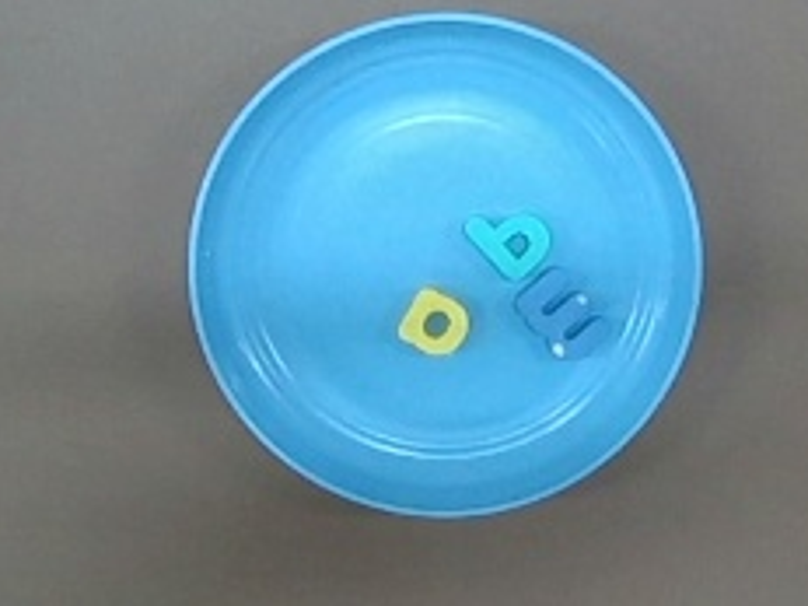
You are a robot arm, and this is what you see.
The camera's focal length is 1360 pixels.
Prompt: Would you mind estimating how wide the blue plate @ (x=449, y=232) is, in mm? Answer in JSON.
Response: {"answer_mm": 198}

